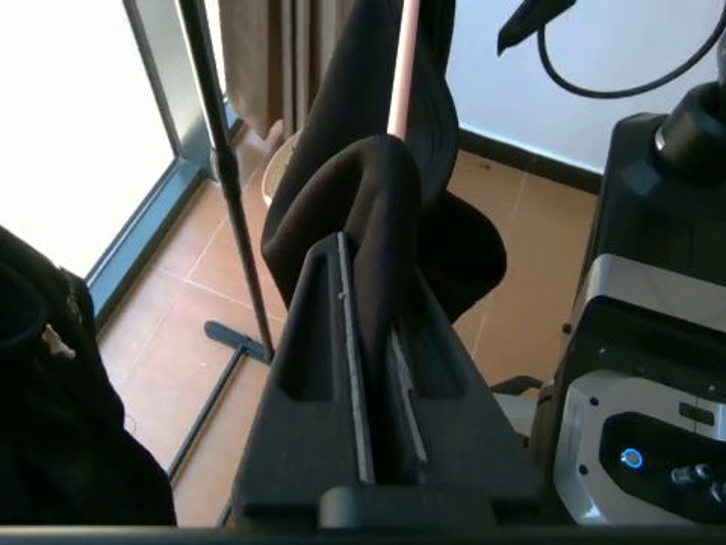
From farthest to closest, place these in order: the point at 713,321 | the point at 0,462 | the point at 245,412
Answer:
the point at 245,412
the point at 713,321
the point at 0,462

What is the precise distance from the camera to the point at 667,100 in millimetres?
1293

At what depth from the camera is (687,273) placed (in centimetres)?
49.8

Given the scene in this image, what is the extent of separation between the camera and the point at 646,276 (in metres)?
0.49

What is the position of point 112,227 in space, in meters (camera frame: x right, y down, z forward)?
(-0.760, -0.134, 1.411)

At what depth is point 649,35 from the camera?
117.6 cm

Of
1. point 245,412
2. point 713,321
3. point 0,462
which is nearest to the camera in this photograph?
point 0,462

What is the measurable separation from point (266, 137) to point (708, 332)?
4.578 feet

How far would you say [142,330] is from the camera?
1350 millimetres

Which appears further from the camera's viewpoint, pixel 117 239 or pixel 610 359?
pixel 117 239

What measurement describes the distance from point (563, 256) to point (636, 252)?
3.444ft

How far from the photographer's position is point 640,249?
511 millimetres

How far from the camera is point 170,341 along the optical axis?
133.7 centimetres

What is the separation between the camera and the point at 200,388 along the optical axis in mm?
1282

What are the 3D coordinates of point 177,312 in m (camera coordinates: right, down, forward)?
(-0.542, 0.118, 1.376)

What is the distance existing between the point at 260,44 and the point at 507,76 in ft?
2.24

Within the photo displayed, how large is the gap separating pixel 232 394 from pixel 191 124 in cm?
77.2

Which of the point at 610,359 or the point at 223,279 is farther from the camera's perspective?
the point at 223,279

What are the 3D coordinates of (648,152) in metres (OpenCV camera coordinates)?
(0.312, -0.132, 0.561)

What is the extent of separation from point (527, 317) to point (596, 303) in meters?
0.96

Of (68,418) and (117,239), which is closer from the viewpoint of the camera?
(68,418)

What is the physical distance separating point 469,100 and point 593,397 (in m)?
1.23

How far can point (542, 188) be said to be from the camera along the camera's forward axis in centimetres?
162.6
